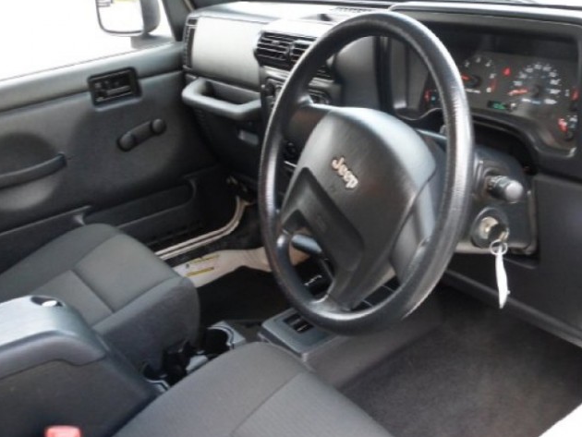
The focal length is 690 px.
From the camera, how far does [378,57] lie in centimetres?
155

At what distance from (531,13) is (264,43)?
922 millimetres

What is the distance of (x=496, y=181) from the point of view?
120cm

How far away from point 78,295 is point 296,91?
0.85m

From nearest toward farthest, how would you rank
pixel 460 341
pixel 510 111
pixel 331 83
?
pixel 510 111
pixel 331 83
pixel 460 341

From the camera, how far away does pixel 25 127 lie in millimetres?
2258

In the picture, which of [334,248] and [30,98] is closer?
[334,248]

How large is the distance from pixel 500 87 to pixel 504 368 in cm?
99

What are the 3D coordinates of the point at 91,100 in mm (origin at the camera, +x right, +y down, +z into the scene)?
(-682, -406, 2370)

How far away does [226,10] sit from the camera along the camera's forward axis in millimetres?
2505

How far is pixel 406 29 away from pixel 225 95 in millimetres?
1355

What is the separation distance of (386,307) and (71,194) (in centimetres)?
160

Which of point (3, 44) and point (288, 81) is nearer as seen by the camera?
point (288, 81)

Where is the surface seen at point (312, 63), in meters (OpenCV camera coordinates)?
(0.04, -0.31, 1.34)

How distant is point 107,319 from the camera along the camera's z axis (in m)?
1.74

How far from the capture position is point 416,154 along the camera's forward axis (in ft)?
3.67

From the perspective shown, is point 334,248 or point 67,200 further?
point 67,200

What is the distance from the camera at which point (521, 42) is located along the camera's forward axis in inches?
52.7

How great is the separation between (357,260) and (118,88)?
1542mm

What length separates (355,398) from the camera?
2.03 meters

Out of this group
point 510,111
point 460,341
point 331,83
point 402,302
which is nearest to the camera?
point 402,302

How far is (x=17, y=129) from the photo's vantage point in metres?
2.25

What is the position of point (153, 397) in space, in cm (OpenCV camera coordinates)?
(-27, 36, 141)
